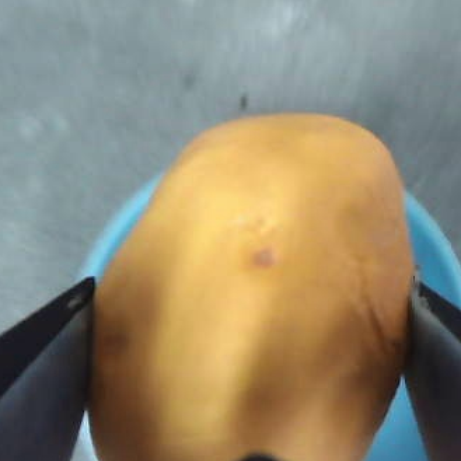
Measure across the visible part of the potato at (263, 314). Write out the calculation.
Actual size ≈ 5.6 cm
Opposite edges: (96, 304), (406, 323)
Size in the image = √((406 − 96)² + (323 − 304)²) = 311 px
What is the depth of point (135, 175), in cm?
25.3
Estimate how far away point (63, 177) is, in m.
0.252
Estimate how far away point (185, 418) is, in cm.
9.2
